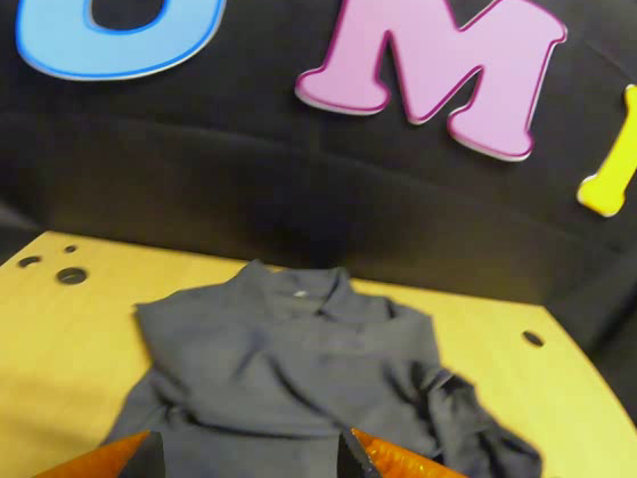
What's the depth of the point at (24, 156) in this frame, in mm?

Approx. 442 millimeters

How much extra distance from the camera does the point at (513, 257) have compared with the point at (352, 365), in mm?

Approx. 181 millimeters

Work out how far the point at (81, 342) is from the point at (106, 314). Use mm.

Approx. 72 millimeters

Find the depth of the point at (81, 342). Use mm.

Approx. 362 millimeters

Say whether the point at (382, 343) sits closer to the lens than the point at (106, 314) does. (Y/N)

N

How far is the point at (408, 462) from me, looking through this camera, in mm?

Approx. 113 millimeters

Estimate the real-world distance between the point at (513, 257) and the point at (24, 156). Use mm.

Approx. 883 millimeters

